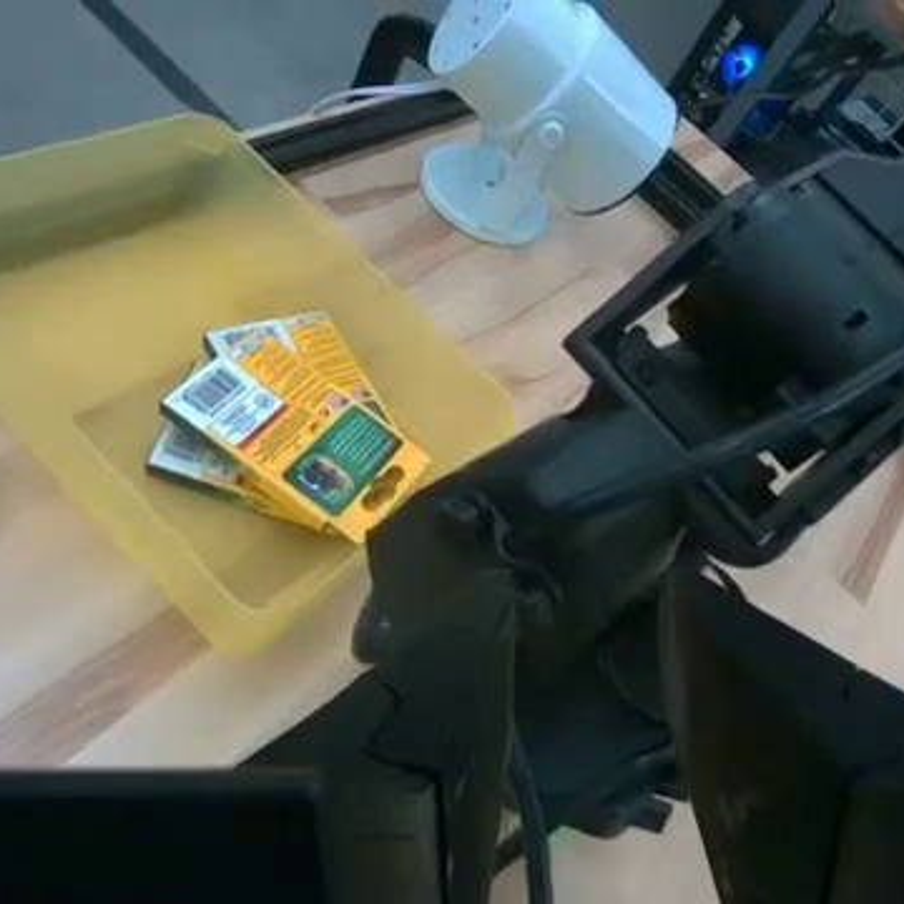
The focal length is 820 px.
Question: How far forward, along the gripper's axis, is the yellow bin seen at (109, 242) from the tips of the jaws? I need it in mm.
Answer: around 371 mm

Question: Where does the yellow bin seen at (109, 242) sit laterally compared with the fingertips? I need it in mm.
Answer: left 242 mm

